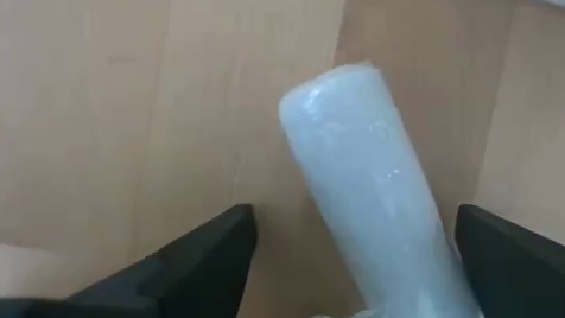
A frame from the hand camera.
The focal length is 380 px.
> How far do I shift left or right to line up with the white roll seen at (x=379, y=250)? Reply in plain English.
6 millimeters to the right.
